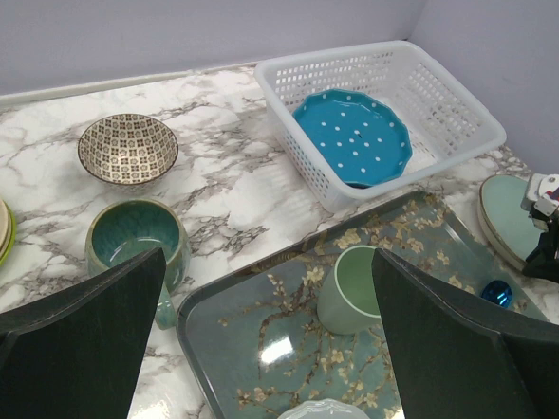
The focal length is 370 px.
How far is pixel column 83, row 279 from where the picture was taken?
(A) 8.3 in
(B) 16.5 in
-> B
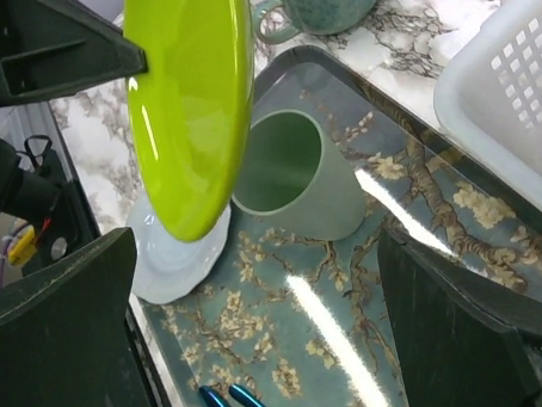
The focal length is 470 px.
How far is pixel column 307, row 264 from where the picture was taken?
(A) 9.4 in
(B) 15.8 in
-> B
